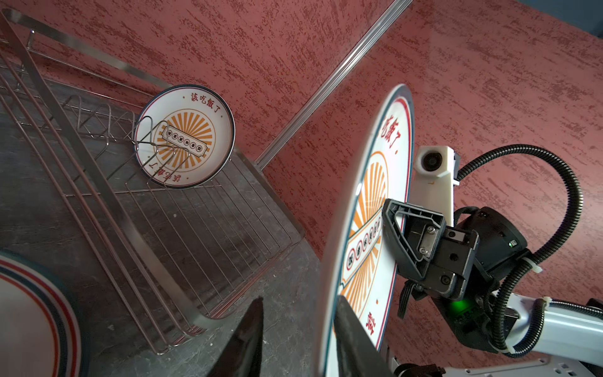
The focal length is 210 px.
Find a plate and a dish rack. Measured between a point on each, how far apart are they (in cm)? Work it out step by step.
Plate: pixel (185, 126), depth ~ 38.0 cm
Dish rack: pixel (206, 226), depth ~ 40.5 cm
Difference in the image plane ~ 17.5 cm
Depth difference = 40.5 - 38.0 = 2.5 cm
Distance = sqrt(difference in the image plane**2 + depth difference**2) = sqrt(17.5**2 + 2.5**2) = 17.7 cm
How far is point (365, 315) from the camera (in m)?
0.163
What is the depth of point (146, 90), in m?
0.492
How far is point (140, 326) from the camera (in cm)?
22.7
